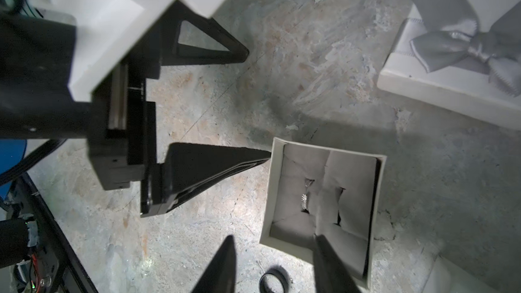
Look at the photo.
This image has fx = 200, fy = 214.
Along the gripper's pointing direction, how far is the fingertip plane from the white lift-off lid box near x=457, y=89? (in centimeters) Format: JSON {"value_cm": 4.1}
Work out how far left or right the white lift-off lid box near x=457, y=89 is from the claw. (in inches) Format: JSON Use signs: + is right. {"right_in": 3.7}
